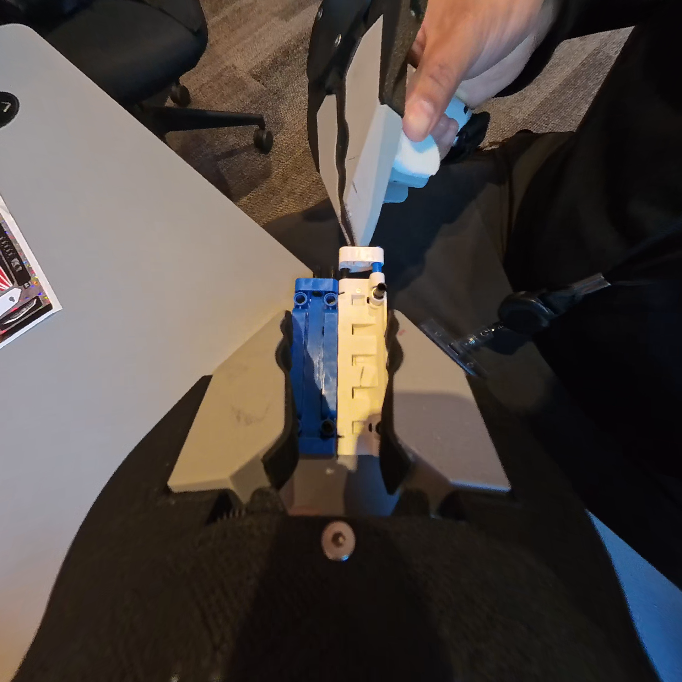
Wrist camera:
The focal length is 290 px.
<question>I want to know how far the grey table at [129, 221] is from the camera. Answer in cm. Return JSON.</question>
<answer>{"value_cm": 17.5}</answer>
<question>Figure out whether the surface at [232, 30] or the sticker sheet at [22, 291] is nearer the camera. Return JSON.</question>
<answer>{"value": "sticker sheet at [22, 291]"}</answer>
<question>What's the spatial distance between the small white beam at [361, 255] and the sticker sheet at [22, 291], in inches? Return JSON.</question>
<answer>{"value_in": 7.7}</answer>
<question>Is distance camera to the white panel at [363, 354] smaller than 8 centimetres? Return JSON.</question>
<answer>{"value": false}</answer>
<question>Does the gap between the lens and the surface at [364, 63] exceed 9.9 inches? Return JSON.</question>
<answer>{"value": false}</answer>
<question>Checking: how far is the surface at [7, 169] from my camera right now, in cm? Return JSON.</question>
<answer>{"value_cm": 18.7}</answer>
